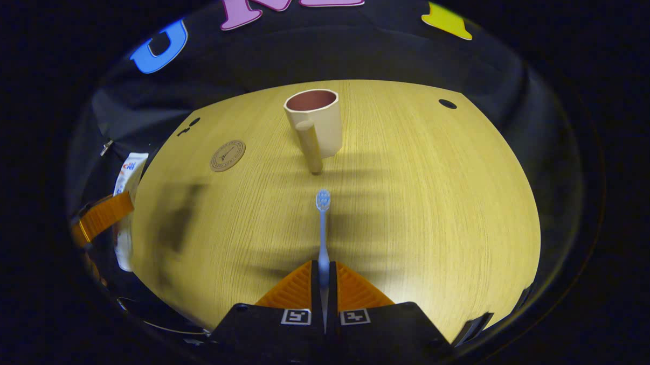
From where the camera is, is the coaster at pixel (228, 155) the more distant one compared to the desktop at pixel (434, 206)?
yes
Of the spot at pixel (334, 254) and the spot at pixel (290, 117), which lies nearer to the camera?
the spot at pixel (334, 254)
Compute the depth of the spot at pixel (398, 86) in camera coordinates.
403 millimetres
Give the 3D distance separating the coaster at pixel (228, 155) and the desktop at pixel (434, 206).
391 millimetres
What's the depth of the spot at pixel (314, 150) in this frame?
207 millimetres
Is the distance from the camera to the spot at pixel (197, 153) smaller than the distance from the camera to the spot at pixel (182, 141)?
yes
